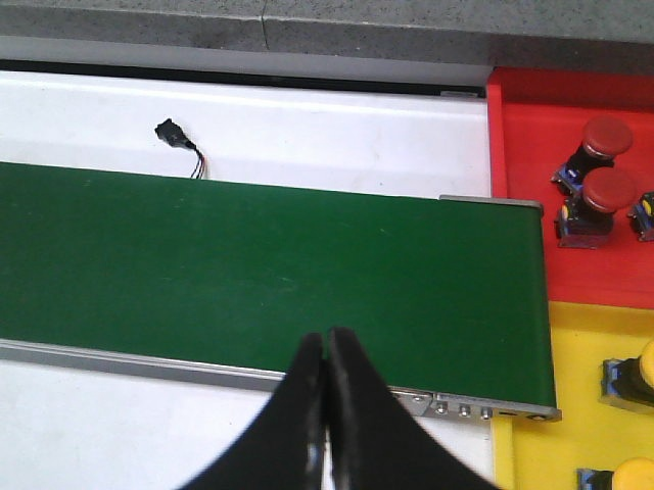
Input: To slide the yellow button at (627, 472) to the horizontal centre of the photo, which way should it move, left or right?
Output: Left
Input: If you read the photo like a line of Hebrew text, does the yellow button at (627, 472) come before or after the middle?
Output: Before
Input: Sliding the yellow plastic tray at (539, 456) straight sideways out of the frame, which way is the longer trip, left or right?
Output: Left
